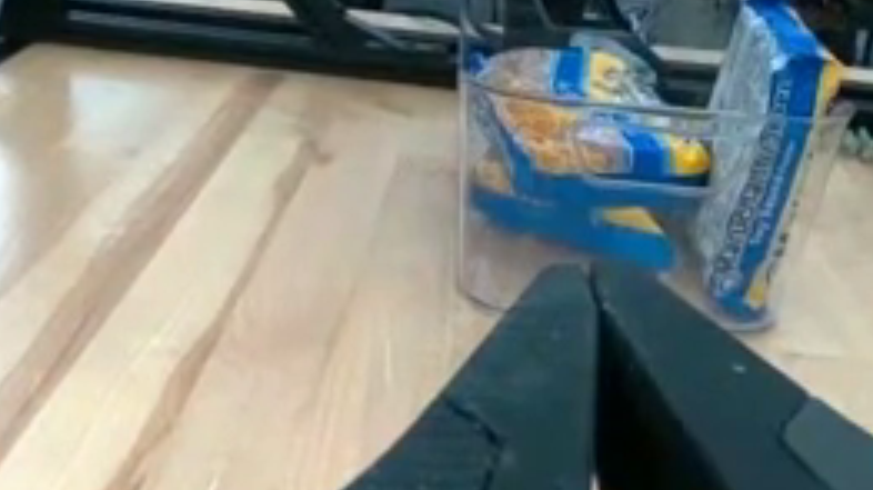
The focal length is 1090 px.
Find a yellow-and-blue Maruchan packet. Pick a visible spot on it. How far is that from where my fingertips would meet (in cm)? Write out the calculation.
Where the fingertips would meet: pixel (580, 303), depth: about 10.9 cm
Yellow-and-blue Maruchan packet: pixel (778, 81), depth: about 45.7 cm
Forward = object depth - fingertip depth = 45.7 - 10.9 = 34.8 cm
Right of the fingertips: about 11.7 cm
Down from the fingertips: about -3.4 cm
Total distance = sqrt(forward^2 + right^2 + down^2) = sqrt(34.8^2 + 11.7^2 + (-3.4)^2) = 36.9 cm
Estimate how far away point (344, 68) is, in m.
0.76
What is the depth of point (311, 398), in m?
0.40
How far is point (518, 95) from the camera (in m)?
0.43
